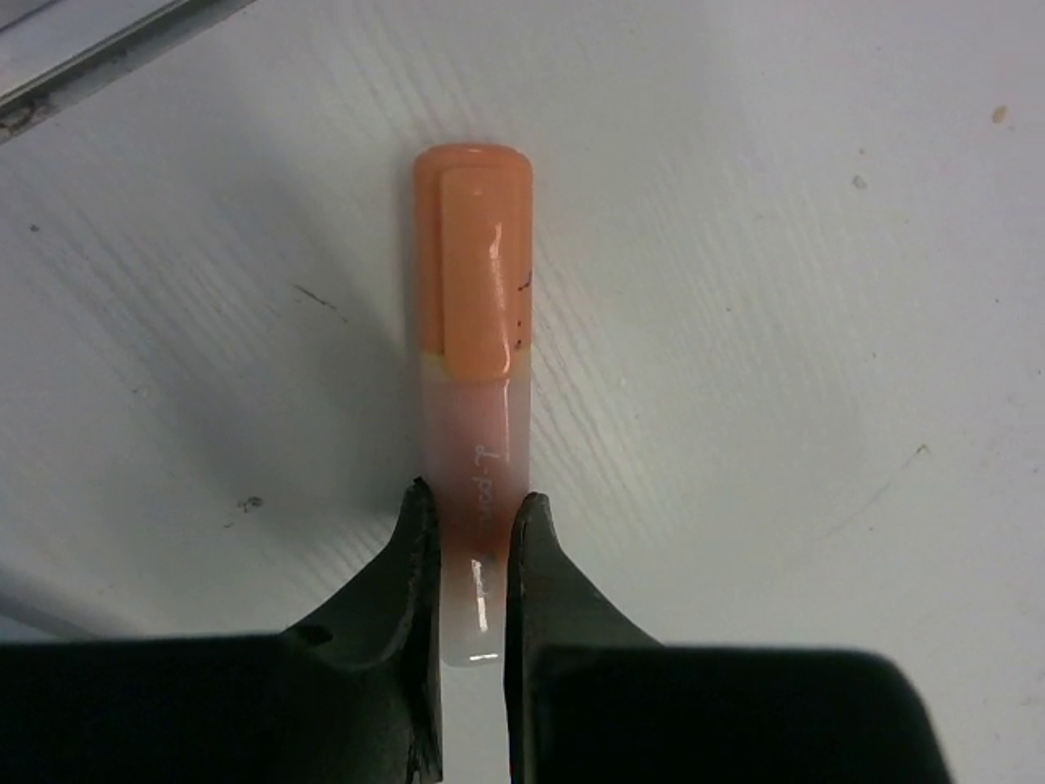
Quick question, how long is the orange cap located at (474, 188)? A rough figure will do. Approximately 44 millimetres
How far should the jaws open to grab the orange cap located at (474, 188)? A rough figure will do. Approximately 22 millimetres
